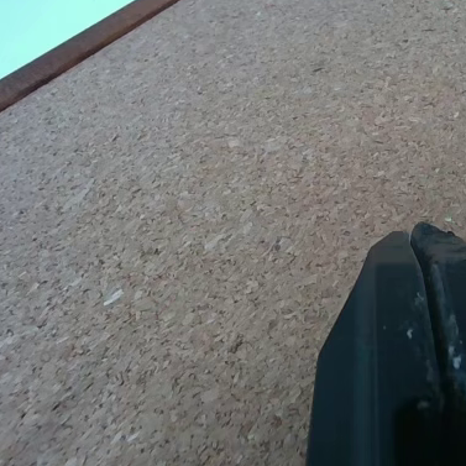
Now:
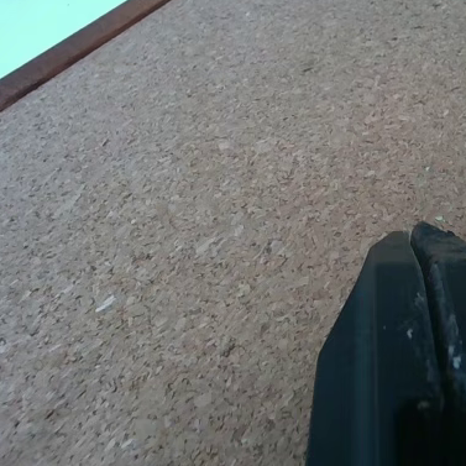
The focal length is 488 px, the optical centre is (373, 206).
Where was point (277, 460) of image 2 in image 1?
[284, 457]
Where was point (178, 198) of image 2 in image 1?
[187, 194]
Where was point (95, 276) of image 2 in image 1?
[103, 270]
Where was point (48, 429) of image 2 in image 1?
[55, 421]
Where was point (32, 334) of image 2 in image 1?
[40, 326]
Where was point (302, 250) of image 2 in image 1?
[310, 248]
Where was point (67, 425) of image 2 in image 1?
[73, 418]
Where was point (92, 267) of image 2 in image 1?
[100, 261]
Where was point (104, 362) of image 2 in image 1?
[111, 356]
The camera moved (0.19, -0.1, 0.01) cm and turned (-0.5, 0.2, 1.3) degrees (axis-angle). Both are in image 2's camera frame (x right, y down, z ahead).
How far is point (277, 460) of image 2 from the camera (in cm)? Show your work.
Match in image 1: (284, 457)
Lens distortion: small
Corrected for the turn = (284, 457) rotated by (0.5, -0.2, -1.3) degrees = (288, 454)
Disparity in x = 288 - 277 = 11 px
Pixels from centre = 288 - 373 = -85 px
Depth = (focal length * move right - pixels from centre * move ahead) / disparity = (488 * 0.19 - (-85) * 0.01) / 11 = (92.72 - (-0.85)) / 11 = 93.57 / 11 = 8.5 cm
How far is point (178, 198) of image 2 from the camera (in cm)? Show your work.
Match in image 1: (187, 194)
Lens distortion: small
Corrected for the turn = (187, 194) rotated by (0.5, -0.2, -1.3) degrees = (185, 194)
Disparity in x = 185 - 178 = 7 px, too small to triangulate
Estimated depth ~ 13.2 cm
